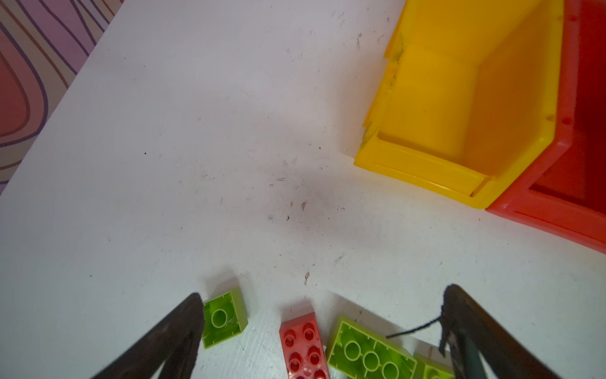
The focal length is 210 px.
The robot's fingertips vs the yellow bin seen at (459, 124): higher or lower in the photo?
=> lower
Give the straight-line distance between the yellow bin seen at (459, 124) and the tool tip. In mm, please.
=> 246 millimeters
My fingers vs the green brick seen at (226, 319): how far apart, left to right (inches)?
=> 1.2 inches left
